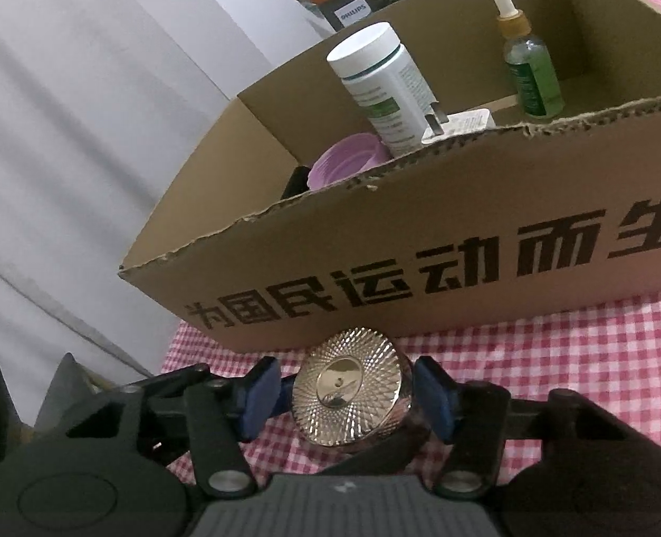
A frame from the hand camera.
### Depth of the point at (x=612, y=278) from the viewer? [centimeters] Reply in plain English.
Maybe 13.6 cm.

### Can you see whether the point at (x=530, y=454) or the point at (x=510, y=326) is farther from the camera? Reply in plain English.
Looks like the point at (x=510, y=326).

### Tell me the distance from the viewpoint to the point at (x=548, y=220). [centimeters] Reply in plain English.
Roughly 11.9 cm from the viewpoint.

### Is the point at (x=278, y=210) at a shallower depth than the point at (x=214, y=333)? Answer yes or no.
Yes.

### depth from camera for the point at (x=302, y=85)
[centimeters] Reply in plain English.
33.3 cm or so.

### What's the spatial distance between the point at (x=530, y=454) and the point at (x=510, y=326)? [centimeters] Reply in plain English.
I'd say 6.8 cm.

